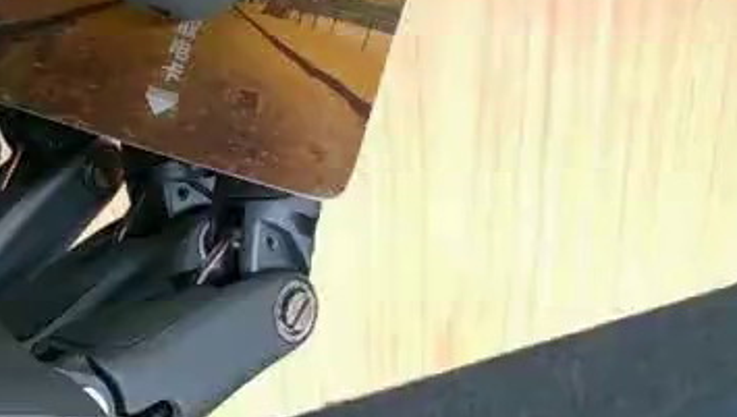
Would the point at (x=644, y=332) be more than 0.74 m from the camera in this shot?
Yep.

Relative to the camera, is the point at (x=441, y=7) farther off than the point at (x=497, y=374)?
Nope.

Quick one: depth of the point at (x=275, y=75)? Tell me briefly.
Looking through the camera, the point at (x=275, y=75) is about 0.12 m away.

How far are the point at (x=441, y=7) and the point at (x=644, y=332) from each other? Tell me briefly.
The Euclidean distance from the point at (x=441, y=7) to the point at (x=644, y=332) measures 1.38 m.

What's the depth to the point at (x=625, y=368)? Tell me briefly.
In camera coordinates, the point at (x=625, y=368) has a depth of 1.54 m.

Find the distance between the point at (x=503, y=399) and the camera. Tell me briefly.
The point at (x=503, y=399) appears at a camera distance of 1.45 m.

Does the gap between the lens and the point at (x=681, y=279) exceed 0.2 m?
Yep.

